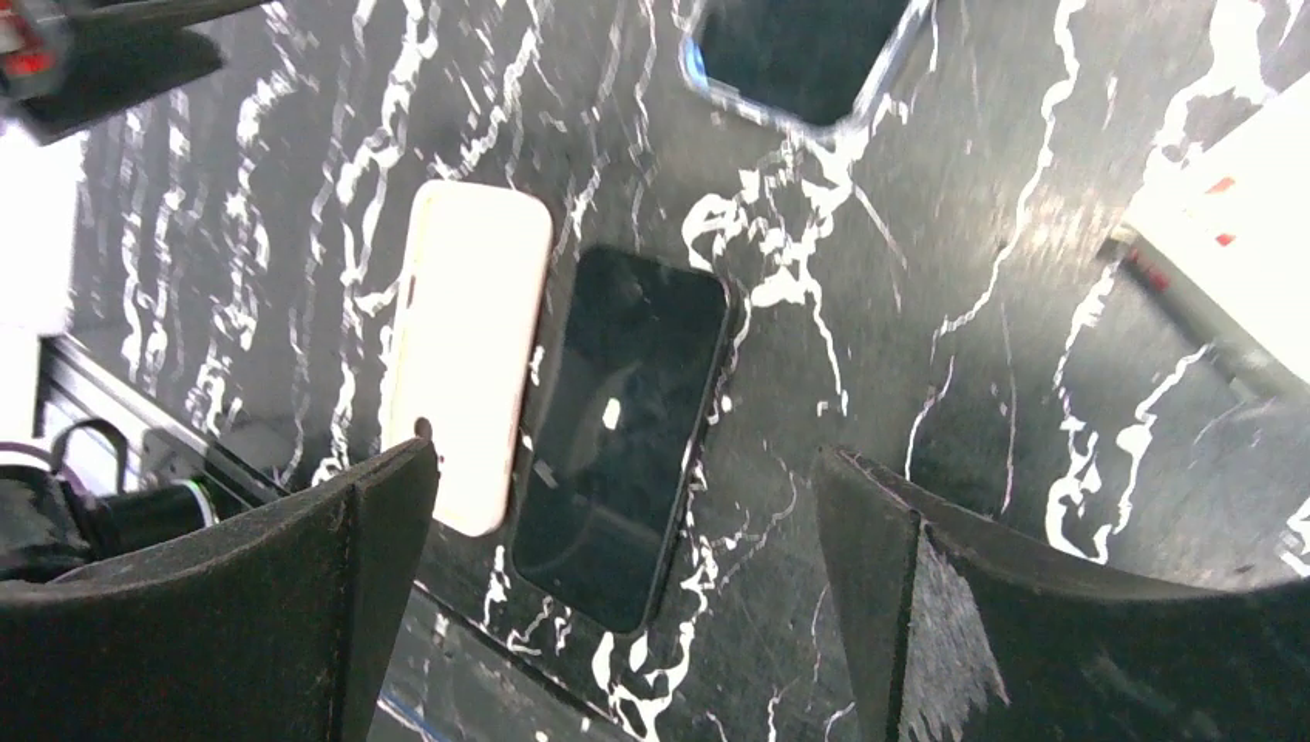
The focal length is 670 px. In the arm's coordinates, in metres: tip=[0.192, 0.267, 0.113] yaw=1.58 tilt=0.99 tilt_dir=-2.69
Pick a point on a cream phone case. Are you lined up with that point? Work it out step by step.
Cream phone case: at (479, 224)
Spot straight below the gripper: (786, 423)
Offset right in the picture ≈ -0.140 m
Offset up in the picture ≈ 0.083 m
Picture right, in the arm's axes = (cos(yaw), sin(yaw)) = (cos(1.58), sin(1.58)) = (-0.009, 1.000)
Picture up, in the arm's axes = (-sin(yaw), cos(yaw)) = (-1.000, -0.009)
Move = offset right * picture right + offset up * picture up = -0.140 * (-0.009, 1.000) + 0.083 * (-1.000, -0.009) = (-0.082, -0.141) m
Target = tip + move = (0.192, 0.267) + (-0.082, -0.141) = (0.110, 0.126) m
Distance to move = sqrt((-0.082)^2 + (-0.141)^2) = 0.163 m
Lined up (within 0.02 m)? 0.163 >= 0.02, so no
